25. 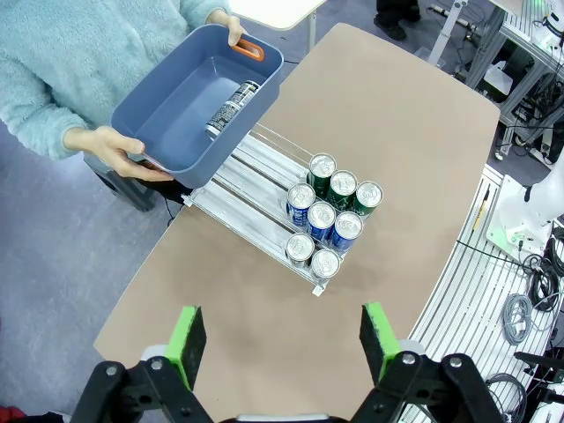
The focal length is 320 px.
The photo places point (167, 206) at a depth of 167.8 cm.
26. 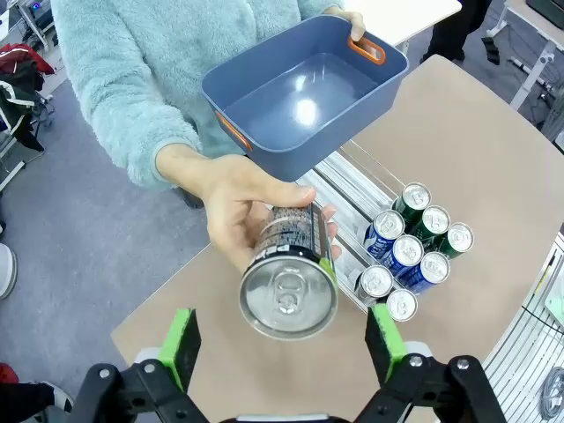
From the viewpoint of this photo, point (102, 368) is 8.3 cm away.
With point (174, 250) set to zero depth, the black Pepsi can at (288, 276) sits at -143.6 cm.
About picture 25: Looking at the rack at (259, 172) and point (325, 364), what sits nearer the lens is point (325, 364).
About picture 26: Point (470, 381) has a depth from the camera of 8.1 cm.
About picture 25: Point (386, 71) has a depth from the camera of 83.3 cm.
